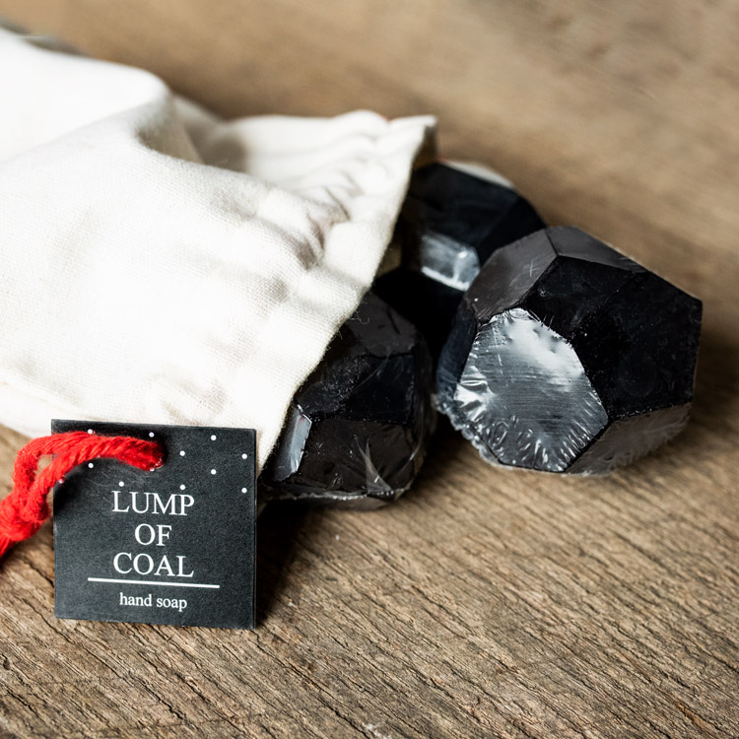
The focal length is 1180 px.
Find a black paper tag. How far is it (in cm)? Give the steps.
Position in the image: (160, 531)
Endpoints: (55, 590), (254, 476)
Apparent span = √((254 − 55)² + (590 − 476)²) = 229 px
True span ≈ 4.7 cm
Depth = focal length × true span / apparent span = 1180 × 4.7 / 229 = 24.2 cm
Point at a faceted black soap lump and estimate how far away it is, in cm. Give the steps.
Position in the image: (569, 356)
Endpoints: (436, 373), (697, 342)
Apparent span = √((697 − 436)² + (373 − 342)²) = 263 px
True span ≈ 5.6 cm
Depth = focal length × true span / apparent span = 1180 × 5.6 / 263 = 25.1 cm
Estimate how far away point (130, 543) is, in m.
0.244
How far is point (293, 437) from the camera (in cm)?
24.3
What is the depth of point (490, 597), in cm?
25.7
